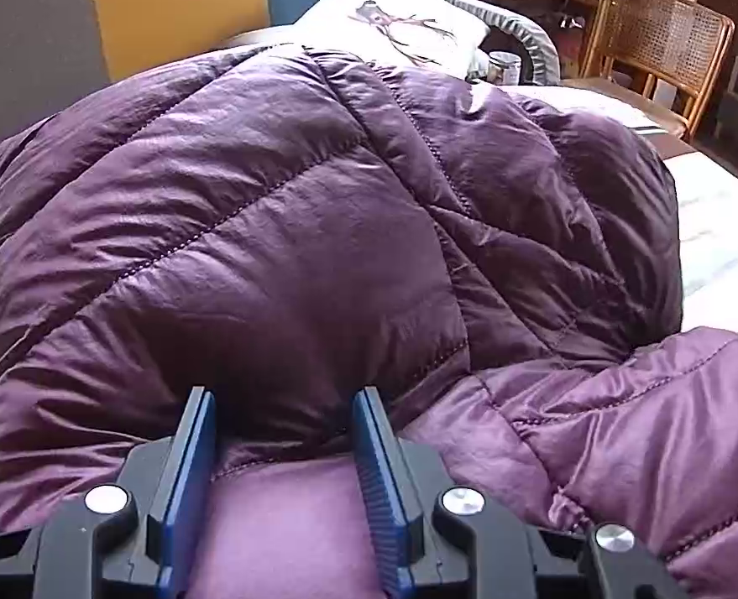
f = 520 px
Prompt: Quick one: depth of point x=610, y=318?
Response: roughly 16.6 centimeters

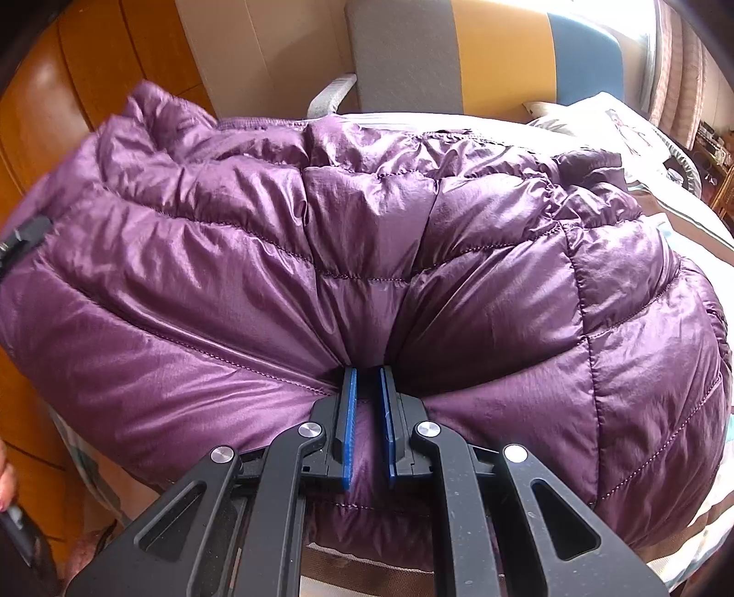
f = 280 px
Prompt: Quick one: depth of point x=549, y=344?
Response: roughly 10.0 centimeters

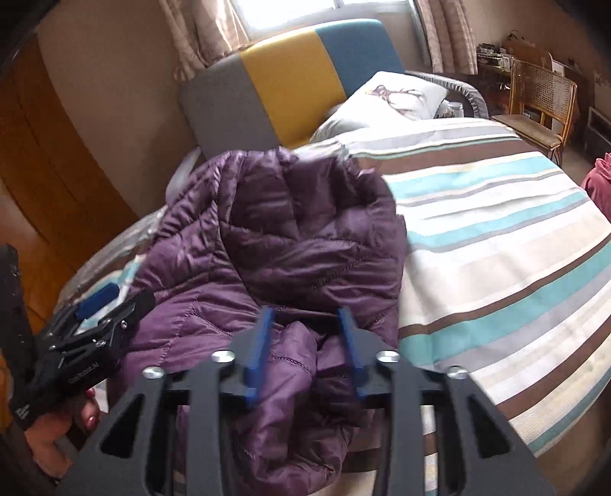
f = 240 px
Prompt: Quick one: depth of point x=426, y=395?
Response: roughly 6.3 centimeters

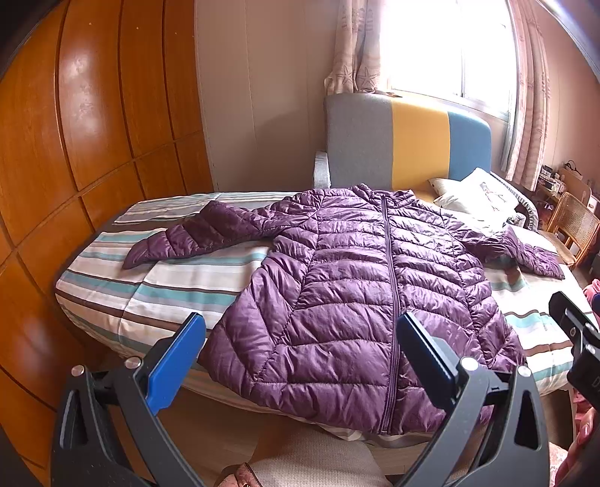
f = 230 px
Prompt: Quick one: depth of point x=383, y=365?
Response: roughly 22.2 centimeters

